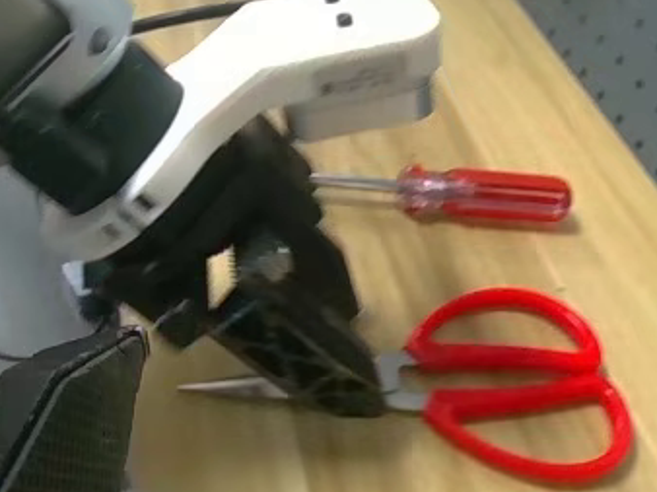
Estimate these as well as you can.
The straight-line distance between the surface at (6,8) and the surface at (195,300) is 3.6 inches.
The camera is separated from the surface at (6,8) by 7.1 inches.
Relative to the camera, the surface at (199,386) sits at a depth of 10.1 inches.
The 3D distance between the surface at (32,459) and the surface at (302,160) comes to 7.0 inches.
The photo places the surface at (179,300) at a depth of 8.9 inches.
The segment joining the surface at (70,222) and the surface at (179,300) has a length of 1.6 inches.
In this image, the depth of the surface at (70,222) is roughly 8.0 inches.
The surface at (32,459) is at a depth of 2.7 inches.
